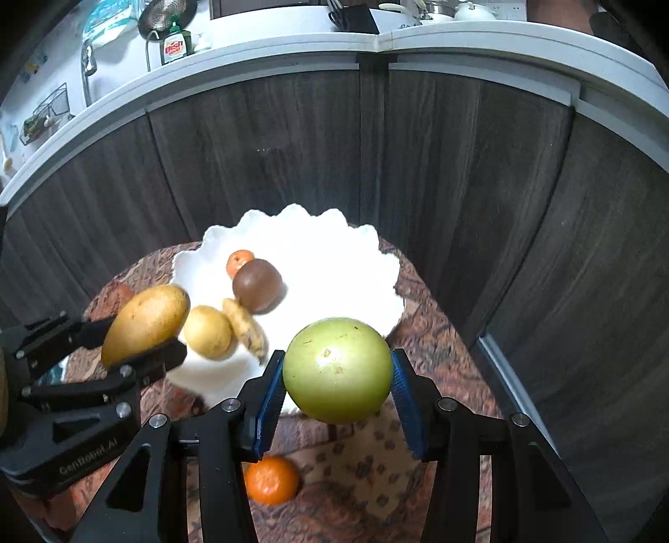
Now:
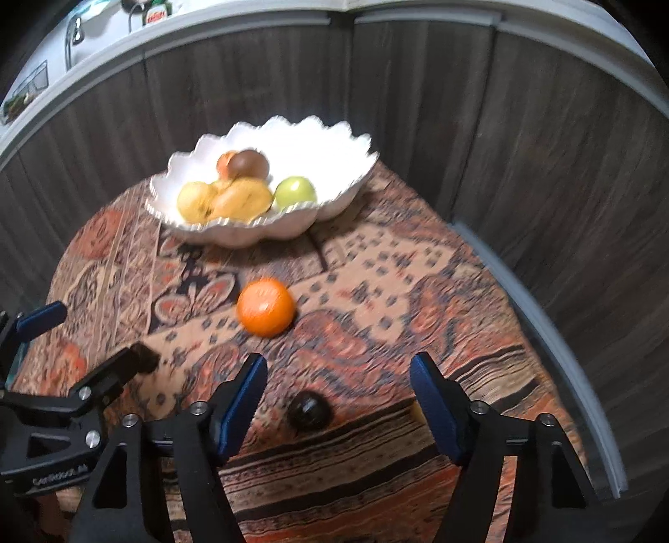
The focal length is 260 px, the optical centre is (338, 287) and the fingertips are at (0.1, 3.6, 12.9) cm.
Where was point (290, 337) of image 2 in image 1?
[292, 502]
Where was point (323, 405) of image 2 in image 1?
out of view
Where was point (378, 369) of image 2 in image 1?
[366, 538]
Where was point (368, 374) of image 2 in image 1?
[357, 540]
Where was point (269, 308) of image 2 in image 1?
[272, 492]
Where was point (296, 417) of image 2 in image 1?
out of view
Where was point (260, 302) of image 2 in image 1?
[264, 486]
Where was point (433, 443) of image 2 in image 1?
out of view
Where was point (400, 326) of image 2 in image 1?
[396, 502]
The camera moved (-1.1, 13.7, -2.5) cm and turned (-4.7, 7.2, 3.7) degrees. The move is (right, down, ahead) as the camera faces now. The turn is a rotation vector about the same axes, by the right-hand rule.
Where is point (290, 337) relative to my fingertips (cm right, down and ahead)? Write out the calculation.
Match in image 1: (292, 502)
Lens distortion: too large to triangulate
Estimated depth ~ 19.9 cm
Right of the camera ~ -3.7 cm
Down from the camera ~ 4.0 cm
From the fingertips = (right, down, depth) - fingertips = (-3.7, 4.0, 19.9) - (0.1, 3.6, 12.9) = (-3.8, 0.4, 7.0) cm
Would closing now pinch that exact spot? no
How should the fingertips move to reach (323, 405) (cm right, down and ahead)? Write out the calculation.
Match in image 1: out of view, so can't triangulate
Estimated depth ~ 14.9 cm
Right of the camera ~ -1.0 cm
Down from the camera ~ 7.4 cm
From the fingertips = (right, down, depth) - fingertips = (-1.0, 7.4, 14.9) - (0.1, 3.6, 12.9) = (-1.1, 3.8, 2.0) cm
Would closing now pinch that exact spot? no
